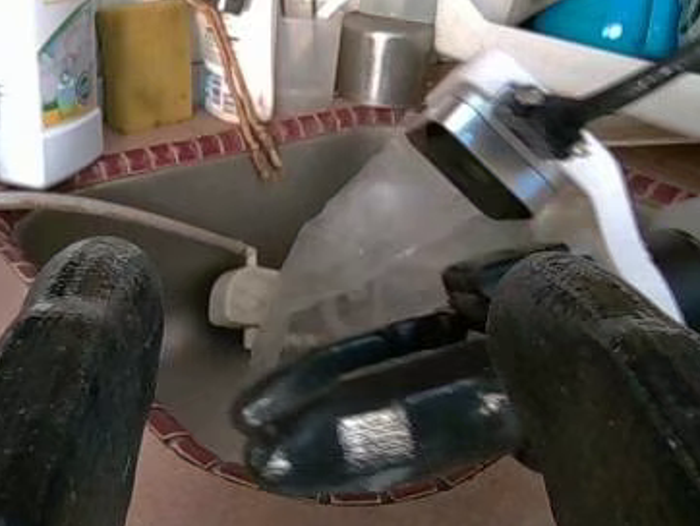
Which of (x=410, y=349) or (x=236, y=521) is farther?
(x=236, y=521)

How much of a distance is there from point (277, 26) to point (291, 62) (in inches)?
1.37

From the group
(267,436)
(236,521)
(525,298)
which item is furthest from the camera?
(236,521)

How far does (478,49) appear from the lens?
0.661 m

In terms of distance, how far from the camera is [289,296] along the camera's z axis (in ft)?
1.889

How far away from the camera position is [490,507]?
274 millimetres

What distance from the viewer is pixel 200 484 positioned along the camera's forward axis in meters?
0.271

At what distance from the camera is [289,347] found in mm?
555

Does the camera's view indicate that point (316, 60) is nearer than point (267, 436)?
No

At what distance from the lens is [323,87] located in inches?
25.65

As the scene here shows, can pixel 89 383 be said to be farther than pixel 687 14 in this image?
No

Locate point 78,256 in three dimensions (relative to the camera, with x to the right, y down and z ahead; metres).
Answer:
(-0.034, -0.001, 0.095)

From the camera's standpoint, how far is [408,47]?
0.668m

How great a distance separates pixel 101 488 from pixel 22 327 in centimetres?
1.8

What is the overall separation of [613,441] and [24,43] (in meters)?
0.425

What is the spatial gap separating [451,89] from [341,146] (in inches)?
17.25

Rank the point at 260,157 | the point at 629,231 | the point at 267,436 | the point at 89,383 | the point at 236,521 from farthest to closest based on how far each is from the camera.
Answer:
the point at 260,157, the point at 236,521, the point at 629,231, the point at 267,436, the point at 89,383

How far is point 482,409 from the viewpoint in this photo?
0.192 m

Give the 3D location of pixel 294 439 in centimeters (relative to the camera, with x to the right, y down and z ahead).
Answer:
(-1.4, 4.2, 19.0)

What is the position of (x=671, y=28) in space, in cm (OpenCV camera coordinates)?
(26.3, -19.4, 65.9)

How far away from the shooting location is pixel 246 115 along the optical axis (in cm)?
59.0

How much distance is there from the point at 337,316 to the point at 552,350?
18.33 inches

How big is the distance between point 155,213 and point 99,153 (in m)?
0.062
